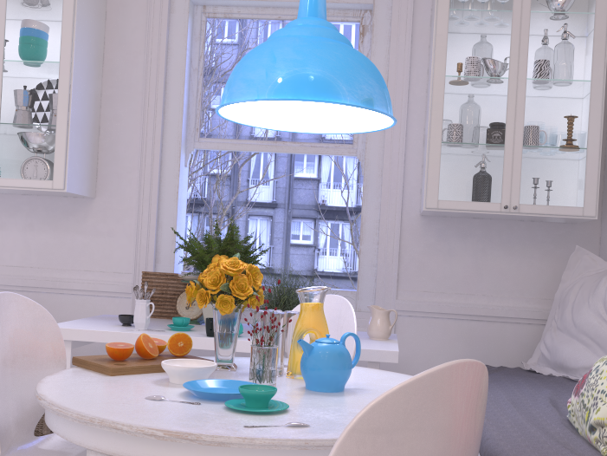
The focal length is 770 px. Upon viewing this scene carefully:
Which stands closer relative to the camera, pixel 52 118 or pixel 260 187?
pixel 52 118

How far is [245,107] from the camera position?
2591 mm

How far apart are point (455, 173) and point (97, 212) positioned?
78.0 inches

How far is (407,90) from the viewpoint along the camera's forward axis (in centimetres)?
413

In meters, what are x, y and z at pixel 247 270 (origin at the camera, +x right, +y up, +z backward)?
(-0.16, -0.12, -2.22)

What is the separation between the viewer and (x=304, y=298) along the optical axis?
2.20 metres

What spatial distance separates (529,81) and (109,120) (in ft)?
7.39

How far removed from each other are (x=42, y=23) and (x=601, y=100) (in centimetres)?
279

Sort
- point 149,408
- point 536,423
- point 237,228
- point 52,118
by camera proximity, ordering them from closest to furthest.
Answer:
point 149,408, point 536,423, point 237,228, point 52,118

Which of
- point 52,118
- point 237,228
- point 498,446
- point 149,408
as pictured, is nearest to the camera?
point 149,408

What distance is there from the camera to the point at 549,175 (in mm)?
3656

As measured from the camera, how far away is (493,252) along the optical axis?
4.06 meters

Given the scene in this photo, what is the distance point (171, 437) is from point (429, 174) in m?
2.49

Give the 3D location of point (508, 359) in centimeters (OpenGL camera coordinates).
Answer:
(109, -69, -402)

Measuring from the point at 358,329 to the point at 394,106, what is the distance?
1215 millimetres

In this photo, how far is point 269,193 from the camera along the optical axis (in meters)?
7.59

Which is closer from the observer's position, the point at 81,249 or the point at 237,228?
the point at 237,228

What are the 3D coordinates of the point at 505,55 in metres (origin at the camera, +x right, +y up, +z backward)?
(0.97, 0.82, -3.70)

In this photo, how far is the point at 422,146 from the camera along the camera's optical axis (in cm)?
412

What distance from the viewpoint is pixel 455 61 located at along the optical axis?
12.2 ft

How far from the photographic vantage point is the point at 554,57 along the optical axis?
368cm

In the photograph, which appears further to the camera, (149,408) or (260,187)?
(260,187)

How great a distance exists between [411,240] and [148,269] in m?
1.46
